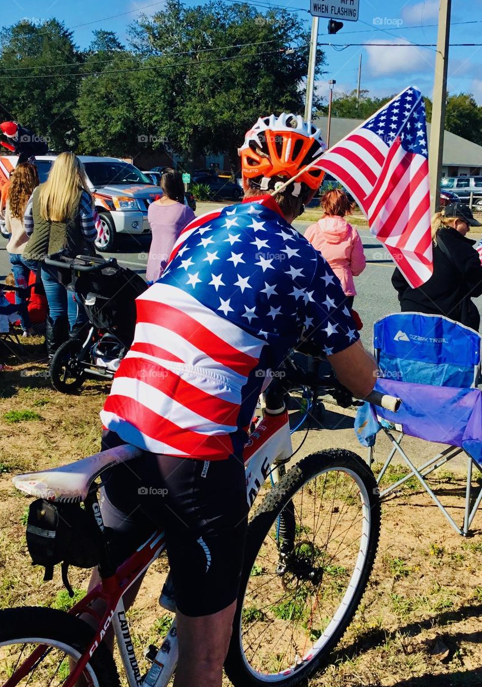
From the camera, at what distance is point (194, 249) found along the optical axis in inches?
75.3

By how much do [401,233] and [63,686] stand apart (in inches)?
77.1

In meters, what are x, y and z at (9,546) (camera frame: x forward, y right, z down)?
(3.58, -1.29, 1.14)

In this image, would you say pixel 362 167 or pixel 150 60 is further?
pixel 150 60

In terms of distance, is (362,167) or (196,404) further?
(362,167)

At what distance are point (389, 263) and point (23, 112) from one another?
48.5 m

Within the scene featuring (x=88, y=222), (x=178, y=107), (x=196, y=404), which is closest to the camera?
(x=196, y=404)

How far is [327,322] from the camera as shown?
1888mm

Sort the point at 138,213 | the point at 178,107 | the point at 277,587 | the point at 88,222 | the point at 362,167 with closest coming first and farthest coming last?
1. the point at 362,167
2. the point at 277,587
3. the point at 88,222
4. the point at 138,213
5. the point at 178,107

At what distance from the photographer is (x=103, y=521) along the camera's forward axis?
78.8 inches

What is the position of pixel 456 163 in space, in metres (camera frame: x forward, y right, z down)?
(64.02, 21.64, -18.07)

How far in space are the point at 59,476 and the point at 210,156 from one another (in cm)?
5222

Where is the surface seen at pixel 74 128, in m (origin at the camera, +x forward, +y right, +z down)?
(53.75, -14.07, -18.10)

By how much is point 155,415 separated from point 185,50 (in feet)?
148

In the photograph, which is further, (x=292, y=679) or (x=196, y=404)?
(x=292, y=679)

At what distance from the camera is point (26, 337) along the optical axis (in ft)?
25.5

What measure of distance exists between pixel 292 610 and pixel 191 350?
1774 millimetres

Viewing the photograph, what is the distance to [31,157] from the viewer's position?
9.53 metres

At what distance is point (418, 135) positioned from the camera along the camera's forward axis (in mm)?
2624

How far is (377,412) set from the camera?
4113 millimetres

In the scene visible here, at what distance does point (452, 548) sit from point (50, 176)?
189 inches

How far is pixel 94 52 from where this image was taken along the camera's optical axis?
207 feet

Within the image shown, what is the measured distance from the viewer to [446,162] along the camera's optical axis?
2491 inches
